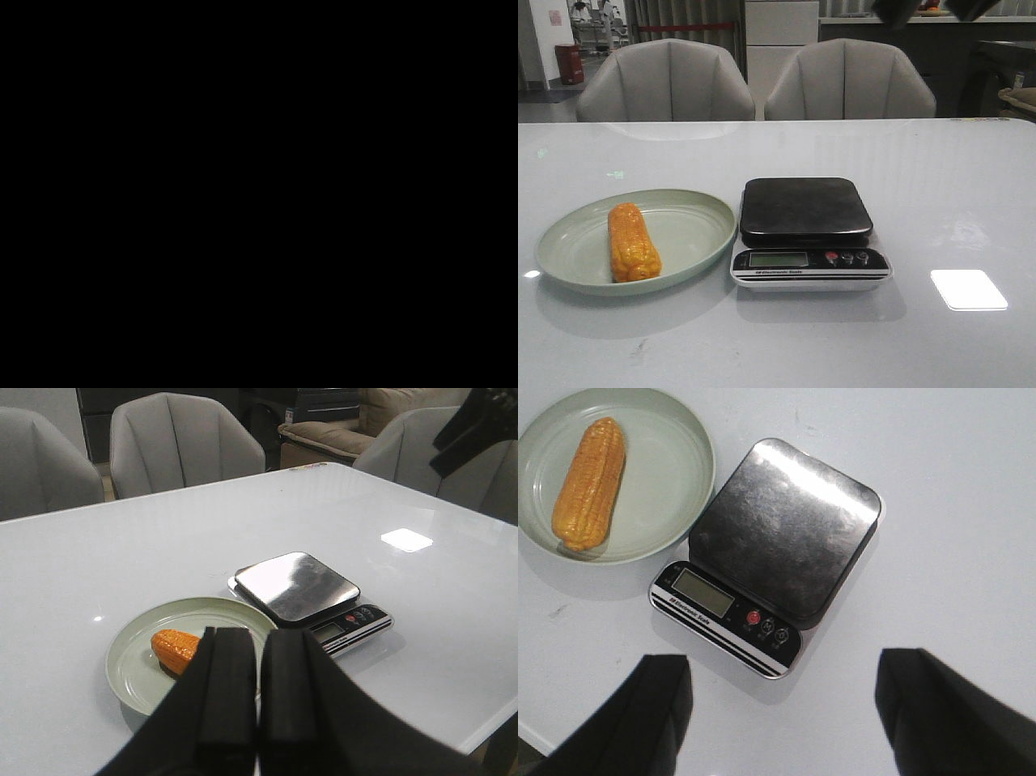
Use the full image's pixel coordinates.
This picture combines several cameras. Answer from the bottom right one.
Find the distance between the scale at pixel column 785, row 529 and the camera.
355 mm.

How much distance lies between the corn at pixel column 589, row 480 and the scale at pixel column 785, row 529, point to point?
180 mm.

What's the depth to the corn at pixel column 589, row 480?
357 mm.

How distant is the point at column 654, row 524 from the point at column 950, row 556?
289 mm.

